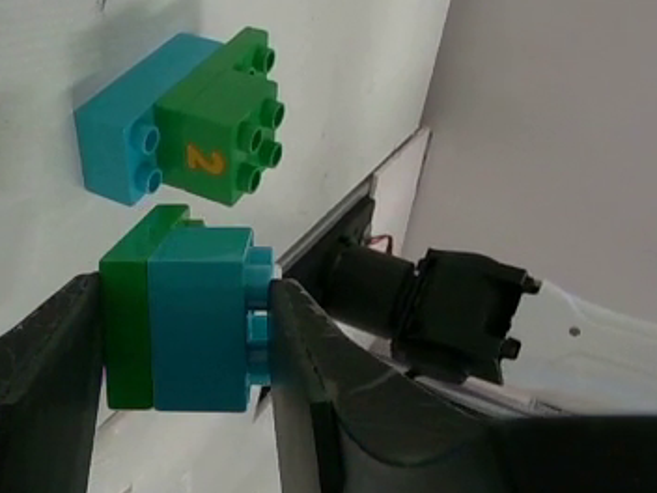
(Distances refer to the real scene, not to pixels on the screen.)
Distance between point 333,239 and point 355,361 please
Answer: 44.8 cm
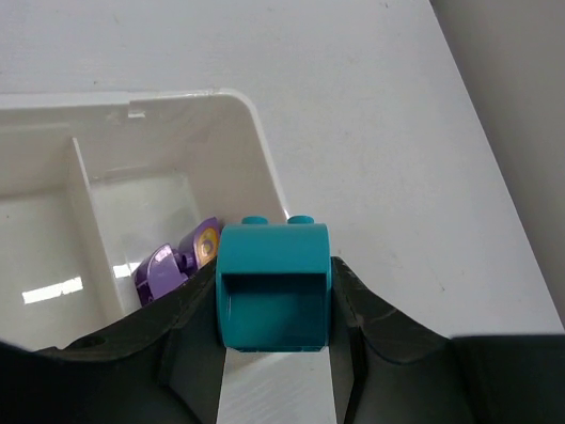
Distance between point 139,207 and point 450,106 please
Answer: 39.0 cm
